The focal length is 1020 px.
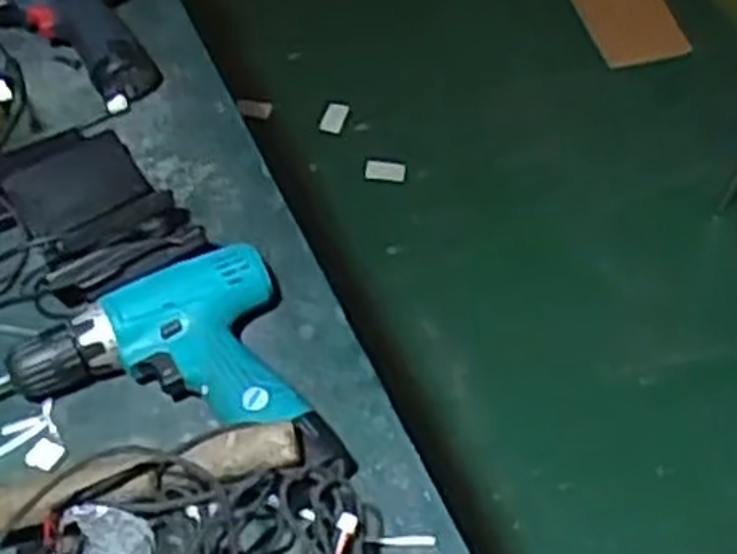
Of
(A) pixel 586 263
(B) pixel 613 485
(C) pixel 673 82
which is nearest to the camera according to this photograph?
(B) pixel 613 485

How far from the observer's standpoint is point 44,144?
78.9cm

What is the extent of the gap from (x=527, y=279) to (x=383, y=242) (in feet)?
0.787

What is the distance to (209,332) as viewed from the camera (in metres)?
0.679

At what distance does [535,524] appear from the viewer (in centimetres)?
139.5

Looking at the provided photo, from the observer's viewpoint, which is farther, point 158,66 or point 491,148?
point 491,148

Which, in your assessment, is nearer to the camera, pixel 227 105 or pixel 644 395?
pixel 227 105

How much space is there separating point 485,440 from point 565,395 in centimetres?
14.2

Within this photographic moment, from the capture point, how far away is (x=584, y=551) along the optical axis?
136.9 cm

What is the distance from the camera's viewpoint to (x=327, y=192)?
1643mm

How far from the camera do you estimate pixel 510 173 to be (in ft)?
5.877

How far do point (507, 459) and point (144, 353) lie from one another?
87.0cm

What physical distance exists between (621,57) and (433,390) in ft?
3.209

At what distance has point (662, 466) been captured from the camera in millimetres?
1444

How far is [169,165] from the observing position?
80.4 cm

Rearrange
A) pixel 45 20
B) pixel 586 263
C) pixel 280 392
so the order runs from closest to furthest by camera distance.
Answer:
pixel 280 392
pixel 45 20
pixel 586 263

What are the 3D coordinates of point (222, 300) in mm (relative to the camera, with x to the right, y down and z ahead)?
(-99, 16, 692)

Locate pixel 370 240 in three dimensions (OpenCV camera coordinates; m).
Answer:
(0.004, -0.058, 1.630)

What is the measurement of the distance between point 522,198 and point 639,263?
22.4cm

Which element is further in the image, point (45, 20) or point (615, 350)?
point (615, 350)

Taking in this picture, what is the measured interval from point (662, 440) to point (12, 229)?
1.023 meters

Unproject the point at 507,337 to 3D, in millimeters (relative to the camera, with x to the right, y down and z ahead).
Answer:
(210, 91, 1548)

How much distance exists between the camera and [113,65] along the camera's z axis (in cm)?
80.1
